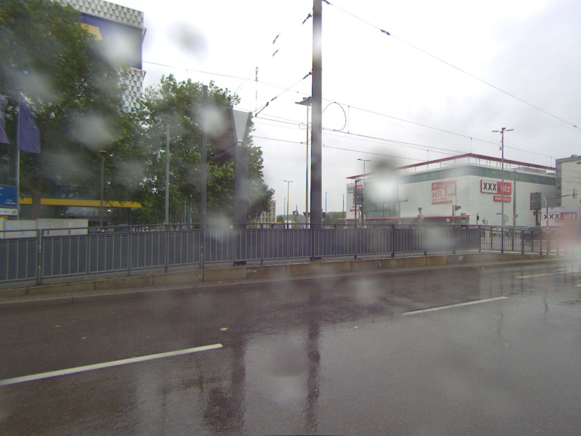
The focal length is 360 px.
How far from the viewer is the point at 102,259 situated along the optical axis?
7024mm

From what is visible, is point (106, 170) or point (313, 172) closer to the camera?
point (313, 172)

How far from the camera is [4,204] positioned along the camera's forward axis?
27202 mm

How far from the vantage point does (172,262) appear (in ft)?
25.1

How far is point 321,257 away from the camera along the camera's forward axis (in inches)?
372

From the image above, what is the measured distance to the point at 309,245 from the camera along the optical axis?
9.23 meters

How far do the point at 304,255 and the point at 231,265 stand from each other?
230 cm

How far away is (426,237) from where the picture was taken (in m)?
11.3

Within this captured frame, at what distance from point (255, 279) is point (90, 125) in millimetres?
28930

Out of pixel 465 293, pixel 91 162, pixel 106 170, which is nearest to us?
pixel 465 293

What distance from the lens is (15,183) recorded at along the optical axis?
28.3 metres

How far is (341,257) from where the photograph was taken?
9715 millimetres

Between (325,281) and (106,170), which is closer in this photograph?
(325,281)

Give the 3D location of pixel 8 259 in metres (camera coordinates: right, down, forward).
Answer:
(-4.81, 0.69, 6.35)

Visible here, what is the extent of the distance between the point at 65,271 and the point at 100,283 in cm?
61

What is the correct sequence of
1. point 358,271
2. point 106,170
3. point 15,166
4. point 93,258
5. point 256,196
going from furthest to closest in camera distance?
point 256,196, point 106,170, point 15,166, point 358,271, point 93,258

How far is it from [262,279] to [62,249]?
385cm

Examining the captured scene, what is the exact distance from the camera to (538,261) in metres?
13.1

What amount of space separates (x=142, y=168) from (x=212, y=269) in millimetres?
31785

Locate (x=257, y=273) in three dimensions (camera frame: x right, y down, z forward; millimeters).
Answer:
(-770, 1233, 8378)

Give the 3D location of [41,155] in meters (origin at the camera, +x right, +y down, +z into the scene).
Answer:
(-21.92, -5.25, 32.60)

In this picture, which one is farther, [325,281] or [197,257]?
[325,281]

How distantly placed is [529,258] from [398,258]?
646 centimetres
